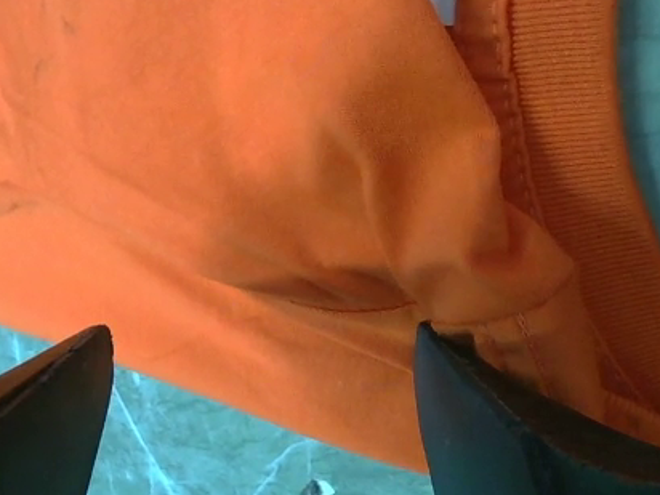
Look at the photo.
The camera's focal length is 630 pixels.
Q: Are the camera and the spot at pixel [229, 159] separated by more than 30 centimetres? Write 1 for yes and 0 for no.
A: 0
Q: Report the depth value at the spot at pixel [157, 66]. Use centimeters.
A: about 15.8 centimetres
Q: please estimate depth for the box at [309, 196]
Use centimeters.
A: no box in this image
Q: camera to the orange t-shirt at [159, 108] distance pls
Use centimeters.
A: about 16.2 centimetres
